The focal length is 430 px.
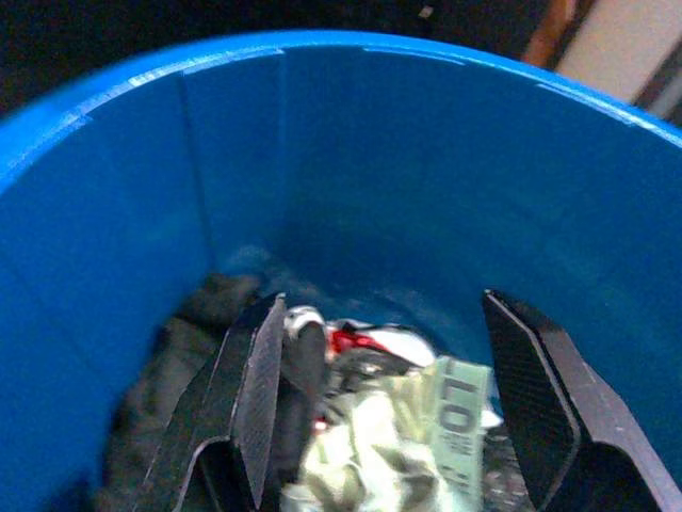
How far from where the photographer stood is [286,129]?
22.0 centimetres

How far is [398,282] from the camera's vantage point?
1.057 ft

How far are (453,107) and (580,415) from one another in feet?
0.639

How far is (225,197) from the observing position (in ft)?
0.730

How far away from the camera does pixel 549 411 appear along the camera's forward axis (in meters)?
0.077

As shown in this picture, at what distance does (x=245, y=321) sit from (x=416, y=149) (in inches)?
7.26

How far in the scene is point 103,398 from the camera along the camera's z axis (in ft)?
0.567

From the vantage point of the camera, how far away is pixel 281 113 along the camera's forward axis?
0.696ft

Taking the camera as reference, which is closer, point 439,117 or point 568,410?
point 568,410

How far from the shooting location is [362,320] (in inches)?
13.13

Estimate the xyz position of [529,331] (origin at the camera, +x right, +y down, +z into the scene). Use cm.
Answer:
(3.8, 1.6, 8.6)

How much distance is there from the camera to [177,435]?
68 mm

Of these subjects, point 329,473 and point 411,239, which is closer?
point 329,473

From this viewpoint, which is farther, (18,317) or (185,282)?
(185,282)

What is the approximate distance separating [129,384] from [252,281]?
79 millimetres

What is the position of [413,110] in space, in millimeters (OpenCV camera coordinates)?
(40, -77, 232)

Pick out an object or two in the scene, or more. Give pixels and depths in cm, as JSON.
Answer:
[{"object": "clothes", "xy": [372, 428], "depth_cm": 22.0}]

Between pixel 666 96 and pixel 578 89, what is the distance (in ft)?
2.875
